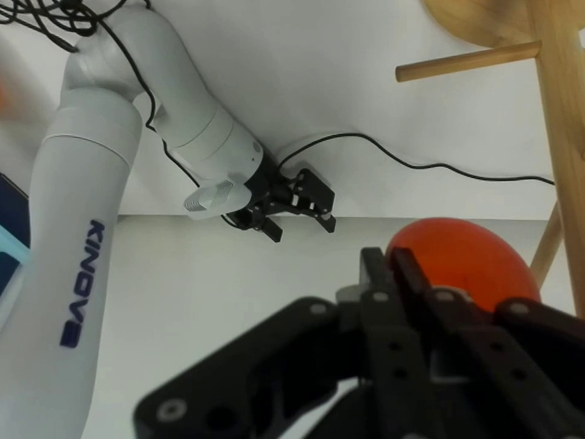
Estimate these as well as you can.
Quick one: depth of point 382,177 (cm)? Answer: 57.2 cm.
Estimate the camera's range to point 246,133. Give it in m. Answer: 0.521 m.
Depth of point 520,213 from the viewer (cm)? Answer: 57.7 cm.
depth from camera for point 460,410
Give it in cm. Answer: 8.7 cm.
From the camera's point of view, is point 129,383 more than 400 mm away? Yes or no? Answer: Yes.
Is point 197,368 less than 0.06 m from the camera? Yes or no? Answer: No.
